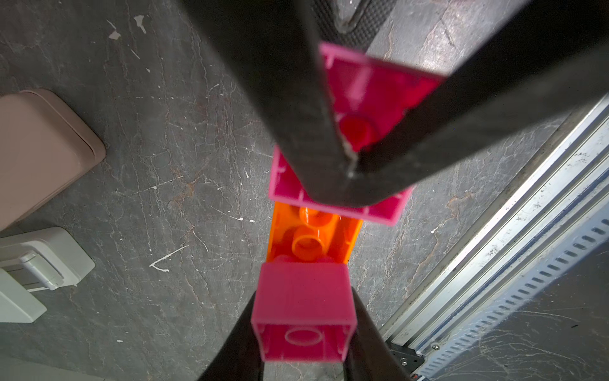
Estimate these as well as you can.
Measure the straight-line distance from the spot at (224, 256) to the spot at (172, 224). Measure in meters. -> 0.068 m.
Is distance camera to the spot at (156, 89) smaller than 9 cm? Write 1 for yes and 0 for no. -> 0
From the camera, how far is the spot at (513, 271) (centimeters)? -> 25.4 cm.
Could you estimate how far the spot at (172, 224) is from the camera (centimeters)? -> 24.2 cm.
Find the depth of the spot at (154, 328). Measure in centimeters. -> 33.4 cm.
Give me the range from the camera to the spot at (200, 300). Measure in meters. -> 0.299 m.
